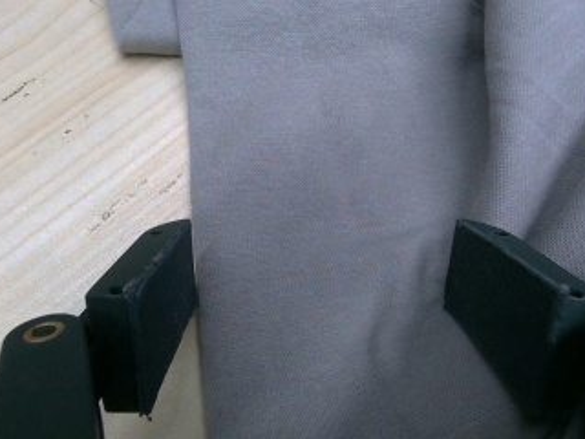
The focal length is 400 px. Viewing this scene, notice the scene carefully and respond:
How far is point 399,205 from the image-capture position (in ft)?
0.323

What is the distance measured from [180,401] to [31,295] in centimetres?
5.1

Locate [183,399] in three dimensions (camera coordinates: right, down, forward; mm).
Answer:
(-25, 41, 89)

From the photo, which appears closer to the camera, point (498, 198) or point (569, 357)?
point (569, 357)

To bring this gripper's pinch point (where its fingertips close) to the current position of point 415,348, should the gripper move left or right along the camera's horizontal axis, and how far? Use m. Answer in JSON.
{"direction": "right", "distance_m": 0.018}

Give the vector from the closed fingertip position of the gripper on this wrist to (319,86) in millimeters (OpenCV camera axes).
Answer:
(-1, -45, 4)

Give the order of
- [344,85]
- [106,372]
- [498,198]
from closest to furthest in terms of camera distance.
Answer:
[106,372], [498,198], [344,85]

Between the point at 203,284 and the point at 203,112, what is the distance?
5.7 cm

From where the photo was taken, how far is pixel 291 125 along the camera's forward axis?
0.356 ft

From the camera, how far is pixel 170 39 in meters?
0.136

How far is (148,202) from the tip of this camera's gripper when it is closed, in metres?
0.052

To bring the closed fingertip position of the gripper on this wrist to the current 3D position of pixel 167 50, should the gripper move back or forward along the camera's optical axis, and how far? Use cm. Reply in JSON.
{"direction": "forward", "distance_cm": 2.3}

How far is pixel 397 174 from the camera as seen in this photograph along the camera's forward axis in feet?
0.334

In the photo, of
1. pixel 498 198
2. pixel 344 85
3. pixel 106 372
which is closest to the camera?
pixel 106 372

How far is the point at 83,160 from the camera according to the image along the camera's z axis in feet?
0.394

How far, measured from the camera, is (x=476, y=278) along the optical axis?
0.082 metres

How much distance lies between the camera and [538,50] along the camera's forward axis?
10.8cm

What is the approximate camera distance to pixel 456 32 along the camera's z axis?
0.125 m

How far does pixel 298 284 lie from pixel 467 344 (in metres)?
0.038

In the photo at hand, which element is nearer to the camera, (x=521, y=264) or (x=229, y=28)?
(x=521, y=264)

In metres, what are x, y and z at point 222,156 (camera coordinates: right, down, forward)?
(-0.018, -0.016, 0.103)

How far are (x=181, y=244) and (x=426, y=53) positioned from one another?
9.4 centimetres

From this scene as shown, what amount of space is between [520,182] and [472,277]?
0.030 meters

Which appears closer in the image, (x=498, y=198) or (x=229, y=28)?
(x=498, y=198)

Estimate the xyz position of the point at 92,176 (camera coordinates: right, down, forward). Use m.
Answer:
(-0.060, -0.013, 0.118)

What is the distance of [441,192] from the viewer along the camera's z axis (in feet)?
0.328
